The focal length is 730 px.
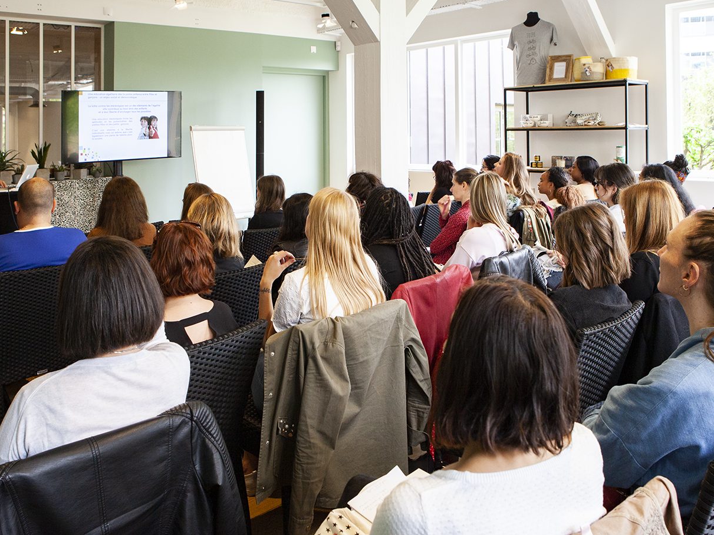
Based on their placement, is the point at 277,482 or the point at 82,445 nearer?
the point at 82,445

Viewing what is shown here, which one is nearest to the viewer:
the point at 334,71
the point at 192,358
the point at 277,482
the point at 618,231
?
the point at 192,358

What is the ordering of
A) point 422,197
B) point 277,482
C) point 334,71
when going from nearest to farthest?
point 277,482, point 422,197, point 334,71

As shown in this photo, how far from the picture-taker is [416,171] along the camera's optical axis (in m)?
10.4

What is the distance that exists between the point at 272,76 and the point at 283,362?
29.9 feet

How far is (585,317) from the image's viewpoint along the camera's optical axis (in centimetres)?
239

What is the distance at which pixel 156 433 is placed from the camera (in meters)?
1.29

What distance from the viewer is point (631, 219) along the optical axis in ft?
9.47

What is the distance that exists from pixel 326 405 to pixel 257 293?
113cm

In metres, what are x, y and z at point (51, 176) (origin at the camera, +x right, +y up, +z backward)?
(-3.20, 0.95, -7.59)

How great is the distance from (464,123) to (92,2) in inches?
189

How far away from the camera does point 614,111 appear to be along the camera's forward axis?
7.71 meters

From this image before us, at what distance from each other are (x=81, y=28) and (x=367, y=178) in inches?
217

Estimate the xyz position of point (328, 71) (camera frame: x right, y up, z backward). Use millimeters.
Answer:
(-431, 2987, -11091)

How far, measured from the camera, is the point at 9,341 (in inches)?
112

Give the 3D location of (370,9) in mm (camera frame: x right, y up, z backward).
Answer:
(93, 1764, -4971)

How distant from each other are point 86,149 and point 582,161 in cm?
526

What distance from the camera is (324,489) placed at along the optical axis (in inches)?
82.3

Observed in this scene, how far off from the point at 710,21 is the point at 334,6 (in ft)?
13.8

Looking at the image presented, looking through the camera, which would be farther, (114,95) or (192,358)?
(114,95)

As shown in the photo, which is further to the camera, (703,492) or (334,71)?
(334,71)

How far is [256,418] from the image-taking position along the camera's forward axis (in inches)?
91.8

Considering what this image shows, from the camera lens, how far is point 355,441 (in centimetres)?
213
